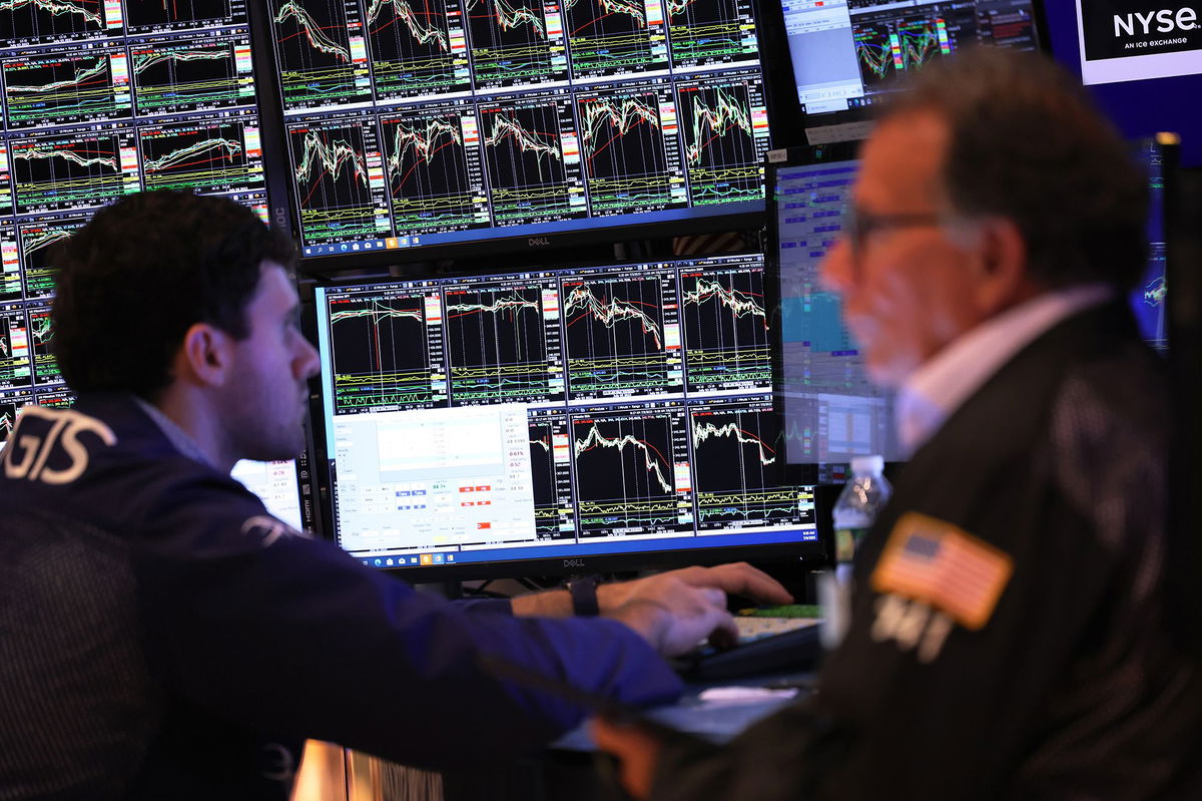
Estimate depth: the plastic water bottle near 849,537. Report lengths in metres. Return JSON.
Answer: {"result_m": 2.45}
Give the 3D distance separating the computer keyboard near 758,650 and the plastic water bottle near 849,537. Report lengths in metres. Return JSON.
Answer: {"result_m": 0.44}
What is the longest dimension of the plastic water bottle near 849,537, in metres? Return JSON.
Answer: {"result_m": 0.24}
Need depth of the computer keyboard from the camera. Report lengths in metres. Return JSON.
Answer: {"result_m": 2.04}
